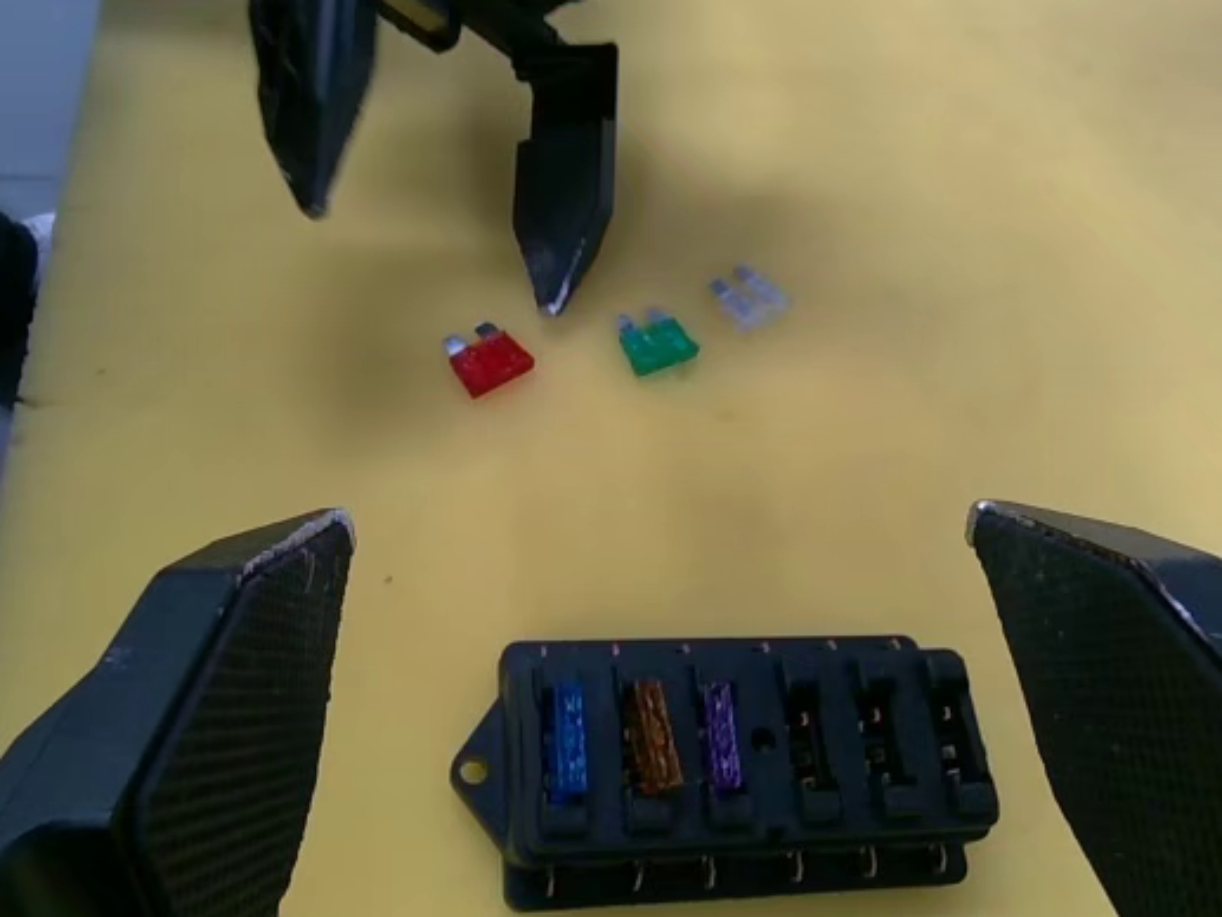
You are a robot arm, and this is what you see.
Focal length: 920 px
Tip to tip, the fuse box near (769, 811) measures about 102 mm.
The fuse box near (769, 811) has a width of 48 mm.
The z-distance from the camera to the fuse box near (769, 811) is 166 mm.
